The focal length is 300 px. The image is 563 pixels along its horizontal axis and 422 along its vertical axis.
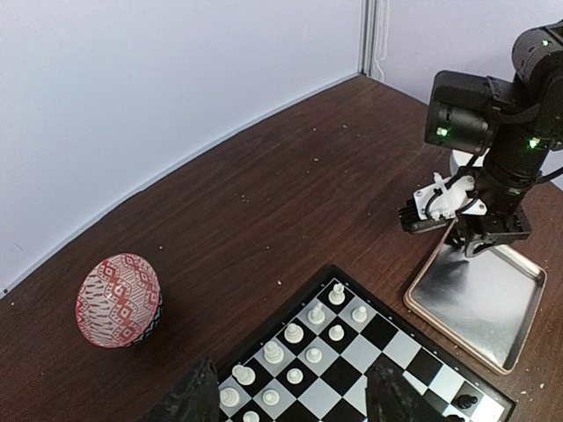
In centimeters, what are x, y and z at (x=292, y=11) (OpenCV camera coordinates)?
(0.6, -40.5, 48.0)

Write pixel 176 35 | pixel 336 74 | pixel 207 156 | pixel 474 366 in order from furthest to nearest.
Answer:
1. pixel 336 74
2. pixel 207 156
3. pixel 176 35
4. pixel 474 366

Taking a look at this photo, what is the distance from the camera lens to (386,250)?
14.62 inches

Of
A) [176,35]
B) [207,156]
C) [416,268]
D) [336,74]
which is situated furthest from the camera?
[336,74]

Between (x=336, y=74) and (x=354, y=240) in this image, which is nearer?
(x=354, y=240)

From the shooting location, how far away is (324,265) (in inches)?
14.33

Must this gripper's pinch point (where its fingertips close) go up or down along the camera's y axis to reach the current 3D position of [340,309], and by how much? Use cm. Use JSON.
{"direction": "down", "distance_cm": 4.5}

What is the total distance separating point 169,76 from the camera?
41.3 cm

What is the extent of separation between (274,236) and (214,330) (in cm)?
14.5

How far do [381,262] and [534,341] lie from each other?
241 mm

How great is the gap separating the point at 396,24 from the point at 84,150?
711 millimetres

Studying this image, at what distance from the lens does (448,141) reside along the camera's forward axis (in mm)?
227

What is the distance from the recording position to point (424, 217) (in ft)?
0.949

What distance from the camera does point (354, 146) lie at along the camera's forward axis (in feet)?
1.645

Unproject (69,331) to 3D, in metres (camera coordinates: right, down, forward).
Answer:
(-0.306, 0.156, 0.315)

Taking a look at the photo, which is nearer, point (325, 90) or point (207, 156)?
point (207, 156)

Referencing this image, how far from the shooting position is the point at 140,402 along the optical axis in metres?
0.265

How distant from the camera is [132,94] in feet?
1.271

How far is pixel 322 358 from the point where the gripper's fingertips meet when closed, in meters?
0.208

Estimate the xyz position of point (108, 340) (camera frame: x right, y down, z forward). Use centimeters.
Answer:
(-20.7, 13.8, 27.7)

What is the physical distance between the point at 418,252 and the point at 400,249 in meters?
0.025

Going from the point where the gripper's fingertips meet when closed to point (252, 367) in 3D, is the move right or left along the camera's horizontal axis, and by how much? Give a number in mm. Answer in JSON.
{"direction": "left", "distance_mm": 38}

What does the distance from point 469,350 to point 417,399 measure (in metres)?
0.294

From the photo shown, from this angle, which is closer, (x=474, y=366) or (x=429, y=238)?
(x=474, y=366)

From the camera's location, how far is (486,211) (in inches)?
10.22

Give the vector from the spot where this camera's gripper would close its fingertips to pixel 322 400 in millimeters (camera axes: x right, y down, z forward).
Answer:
(31, 124, 159)

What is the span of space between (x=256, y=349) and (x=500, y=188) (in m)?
0.293
